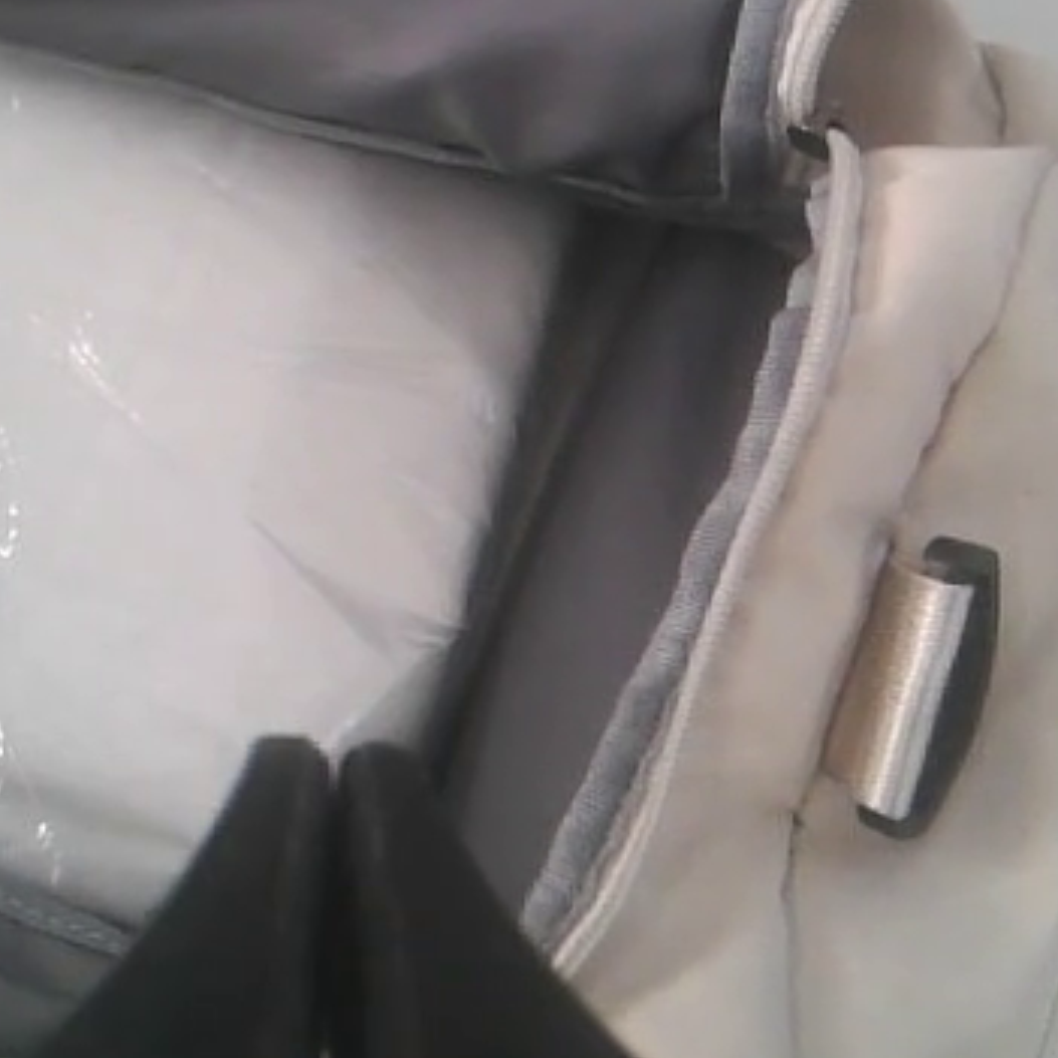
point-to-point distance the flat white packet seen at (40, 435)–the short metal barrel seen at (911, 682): 0.183 m
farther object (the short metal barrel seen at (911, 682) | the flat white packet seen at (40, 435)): the flat white packet
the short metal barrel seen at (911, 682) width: 0.024 m
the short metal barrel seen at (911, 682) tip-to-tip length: 0.047 m
